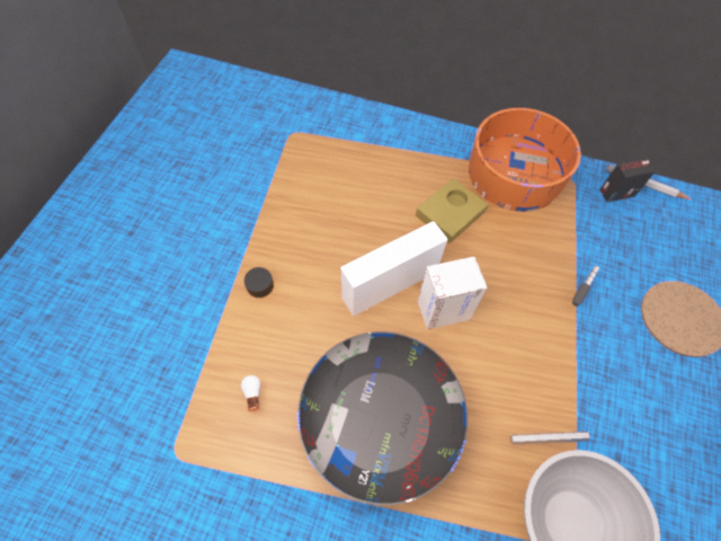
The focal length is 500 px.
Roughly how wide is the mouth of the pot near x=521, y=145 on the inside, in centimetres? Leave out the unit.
11.8
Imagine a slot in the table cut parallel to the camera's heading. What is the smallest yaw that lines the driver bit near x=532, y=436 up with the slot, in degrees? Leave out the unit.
86
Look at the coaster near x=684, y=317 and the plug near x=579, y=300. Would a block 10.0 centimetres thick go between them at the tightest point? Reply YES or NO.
NO
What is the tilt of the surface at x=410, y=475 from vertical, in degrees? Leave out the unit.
47
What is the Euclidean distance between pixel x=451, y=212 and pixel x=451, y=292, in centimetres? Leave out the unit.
15.3
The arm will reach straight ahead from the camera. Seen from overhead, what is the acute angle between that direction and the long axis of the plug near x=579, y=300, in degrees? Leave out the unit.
35
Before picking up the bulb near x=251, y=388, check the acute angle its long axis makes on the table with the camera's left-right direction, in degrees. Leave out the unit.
77
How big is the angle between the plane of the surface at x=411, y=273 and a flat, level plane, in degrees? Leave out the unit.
90
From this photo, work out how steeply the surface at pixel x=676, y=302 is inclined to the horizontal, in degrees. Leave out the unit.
0
